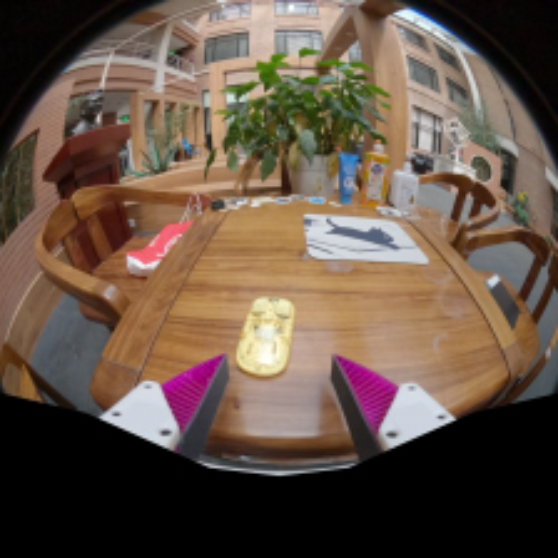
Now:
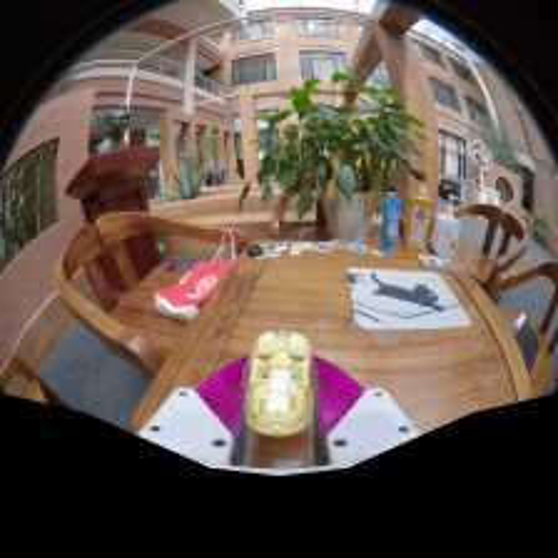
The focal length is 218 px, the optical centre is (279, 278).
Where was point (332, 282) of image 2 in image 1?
[288, 225]
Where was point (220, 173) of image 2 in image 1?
[188, 147]
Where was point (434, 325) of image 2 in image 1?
[389, 259]
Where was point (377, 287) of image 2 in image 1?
[331, 228]
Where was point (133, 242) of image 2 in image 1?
[105, 217]
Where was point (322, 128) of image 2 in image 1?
[287, 97]
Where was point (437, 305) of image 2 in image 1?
[392, 244]
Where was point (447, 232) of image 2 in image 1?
[405, 187]
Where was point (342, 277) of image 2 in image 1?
[298, 222]
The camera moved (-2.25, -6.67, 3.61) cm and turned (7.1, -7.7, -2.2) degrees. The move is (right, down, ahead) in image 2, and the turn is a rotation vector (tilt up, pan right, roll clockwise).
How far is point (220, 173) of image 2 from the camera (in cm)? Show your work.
In image 1: (188, 147)
Lens distortion: too large to triangulate
Estimated depth ≈ 580.9 cm
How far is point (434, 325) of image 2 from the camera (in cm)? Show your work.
In image 1: (389, 259)
Lens distortion: too large to triangulate
Estimated depth ≈ 31.2 cm
